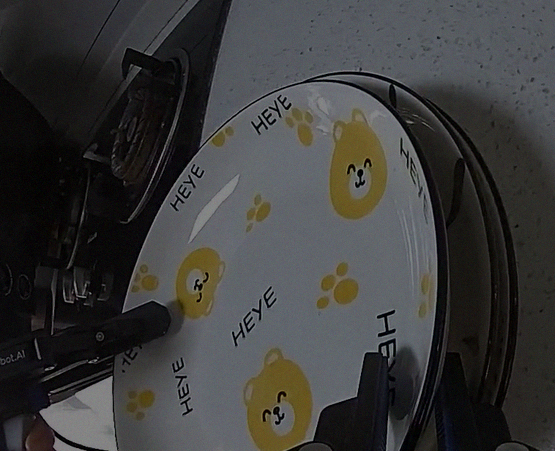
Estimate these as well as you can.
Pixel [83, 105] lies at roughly ninety-three centimetres from the camera.
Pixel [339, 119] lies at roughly eighteen centimetres from the camera.
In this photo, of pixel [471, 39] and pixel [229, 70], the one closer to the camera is pixel [471, 39].
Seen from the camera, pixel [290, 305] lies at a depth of twenty centimetres.
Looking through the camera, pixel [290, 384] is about eighteen centimetres away.
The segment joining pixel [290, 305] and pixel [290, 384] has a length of four centimetres.
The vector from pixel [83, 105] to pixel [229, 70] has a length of seventy-one centimetres.
